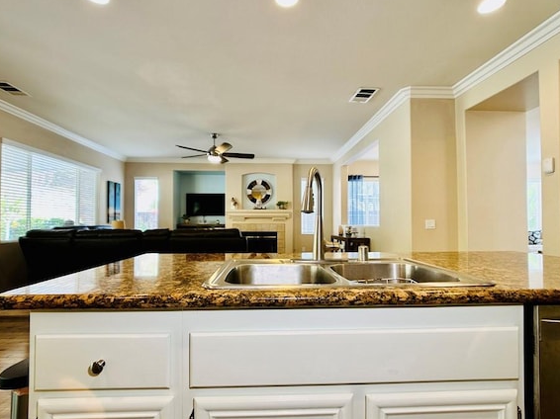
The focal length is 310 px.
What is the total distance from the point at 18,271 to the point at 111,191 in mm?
3037

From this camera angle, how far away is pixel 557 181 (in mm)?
2479

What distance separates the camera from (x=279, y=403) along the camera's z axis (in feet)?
2.56

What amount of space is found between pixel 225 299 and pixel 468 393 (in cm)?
69

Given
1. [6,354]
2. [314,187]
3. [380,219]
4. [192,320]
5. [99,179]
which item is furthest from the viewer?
[99,179]

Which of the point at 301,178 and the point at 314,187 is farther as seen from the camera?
the point at 301,178

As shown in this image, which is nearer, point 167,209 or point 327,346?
point 327,346

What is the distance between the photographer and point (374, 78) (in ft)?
11.1

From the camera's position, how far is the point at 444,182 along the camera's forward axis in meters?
3.71

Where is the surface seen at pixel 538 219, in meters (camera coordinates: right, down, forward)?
(7.15, 0.29, 8.63)

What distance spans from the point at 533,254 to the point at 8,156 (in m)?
5.78

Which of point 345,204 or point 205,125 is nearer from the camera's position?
point 205,125

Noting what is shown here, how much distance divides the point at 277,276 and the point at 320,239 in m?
0.25

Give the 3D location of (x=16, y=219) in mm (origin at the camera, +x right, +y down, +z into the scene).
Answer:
(-3760, 150, 4398)

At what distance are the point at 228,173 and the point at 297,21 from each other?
581cm

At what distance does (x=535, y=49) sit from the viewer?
2.67 m

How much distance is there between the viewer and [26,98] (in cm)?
392

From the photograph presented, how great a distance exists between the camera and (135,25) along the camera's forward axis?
95.4 inches

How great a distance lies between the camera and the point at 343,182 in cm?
736

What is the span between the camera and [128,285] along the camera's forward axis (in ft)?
2.94

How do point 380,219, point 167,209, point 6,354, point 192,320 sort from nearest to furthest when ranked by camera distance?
point 192,320, point 6,354, point 380,219, point 167,209

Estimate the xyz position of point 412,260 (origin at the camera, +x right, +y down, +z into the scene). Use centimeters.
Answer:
(61, 24, 143)

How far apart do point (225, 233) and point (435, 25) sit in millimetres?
2950
